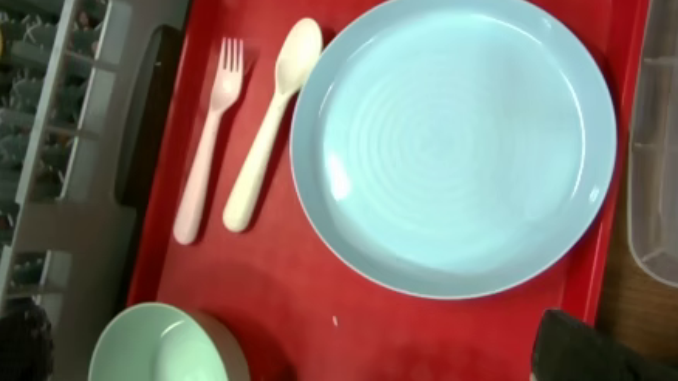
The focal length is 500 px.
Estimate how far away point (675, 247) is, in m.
0.250
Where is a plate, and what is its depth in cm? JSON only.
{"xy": [454, 130], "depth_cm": 30.2}
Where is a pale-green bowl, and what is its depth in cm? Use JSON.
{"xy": [167, 380], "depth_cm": 36.6}
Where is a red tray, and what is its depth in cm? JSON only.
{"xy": [344, 341], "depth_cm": 31.9}
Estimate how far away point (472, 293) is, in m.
0.273
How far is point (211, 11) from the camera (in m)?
0.399
